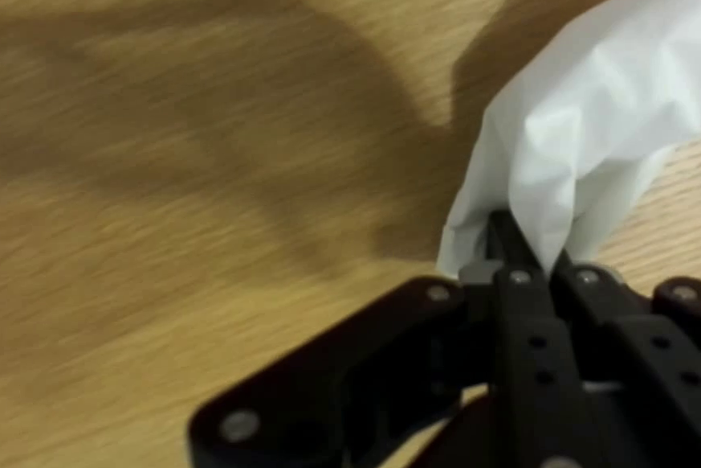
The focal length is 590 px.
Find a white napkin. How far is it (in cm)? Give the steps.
Pixel: (692, 46)
Endpoints: (591, 9), (689, 139)
Apparent span = sqrt((689 - 591)**2 + (139 - 9)**2) = 163 px
True span ~ 3.7 cm
Depth = focal length * true span / apparent span = 590 * 3.7 / 163 = 13.4 cm
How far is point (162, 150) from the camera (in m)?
0.161
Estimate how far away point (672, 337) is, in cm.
9.9
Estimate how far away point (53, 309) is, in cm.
17.6
